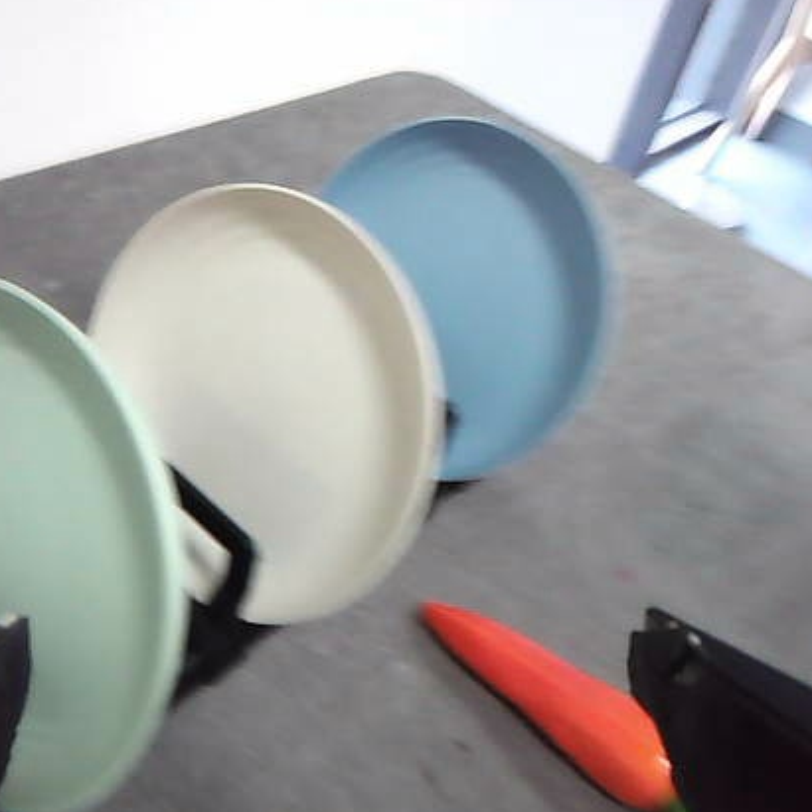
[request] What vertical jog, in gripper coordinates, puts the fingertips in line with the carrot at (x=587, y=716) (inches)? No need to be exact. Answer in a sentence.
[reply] In gripper coordinates, the vertical correction needed to align with the carrot at (x=587, y=716) is 7 in down.
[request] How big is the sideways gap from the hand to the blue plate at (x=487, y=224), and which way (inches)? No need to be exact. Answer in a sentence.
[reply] Laterally, the blue plate at (x=487, y=224) lies away from the gripper tips by 3 in to the right.
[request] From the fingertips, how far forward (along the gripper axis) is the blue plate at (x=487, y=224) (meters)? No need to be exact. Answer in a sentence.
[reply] The along-axis distance from the fingertips to the blue plate at (x=487, y=224) works out to 0.40 m.
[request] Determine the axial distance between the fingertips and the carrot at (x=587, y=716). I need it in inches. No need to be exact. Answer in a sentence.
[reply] The fingertips would draw level with the carrot at (x=587, y=716) after a forward move of 9 in.
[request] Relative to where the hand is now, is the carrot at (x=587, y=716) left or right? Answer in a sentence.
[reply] The carrot at (x=587, y=716) is positioned to the gripper's right.
